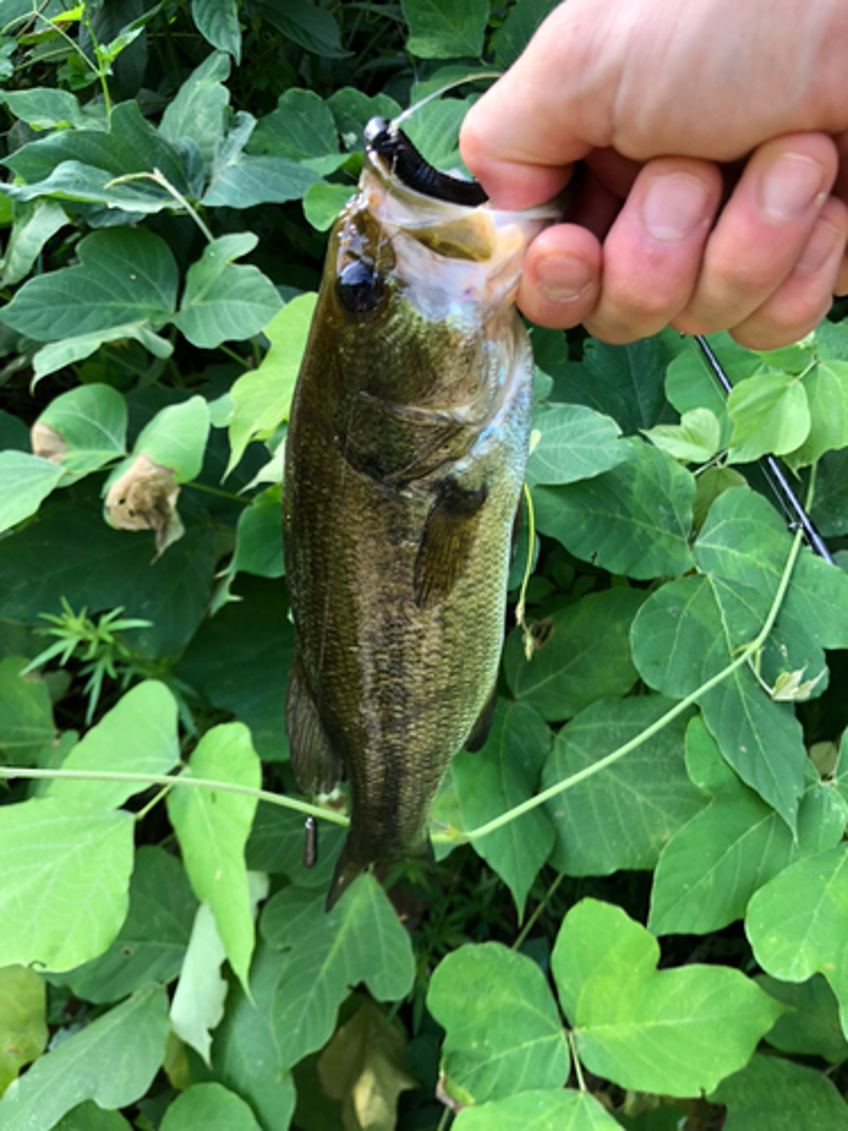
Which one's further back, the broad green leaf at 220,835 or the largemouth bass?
The broad green leaf

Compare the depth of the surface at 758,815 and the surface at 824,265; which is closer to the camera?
The surface at 824,265

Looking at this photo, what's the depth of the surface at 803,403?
39.8 cm

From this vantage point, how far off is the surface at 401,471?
31.4 cm

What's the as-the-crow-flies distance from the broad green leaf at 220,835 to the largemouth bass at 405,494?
17.3 cm

